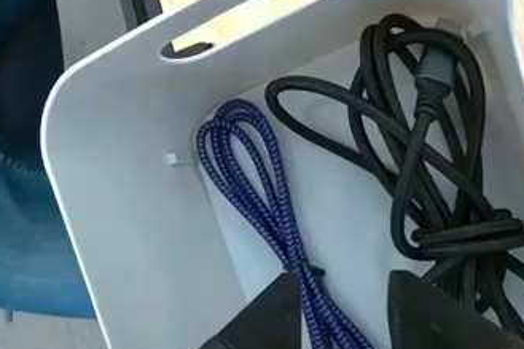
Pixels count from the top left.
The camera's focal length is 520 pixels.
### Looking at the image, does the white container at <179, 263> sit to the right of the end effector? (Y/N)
N.

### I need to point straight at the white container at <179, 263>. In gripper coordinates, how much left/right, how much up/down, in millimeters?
53mm to the left, 33mm down.

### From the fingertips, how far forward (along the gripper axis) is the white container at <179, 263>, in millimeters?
~77mm.

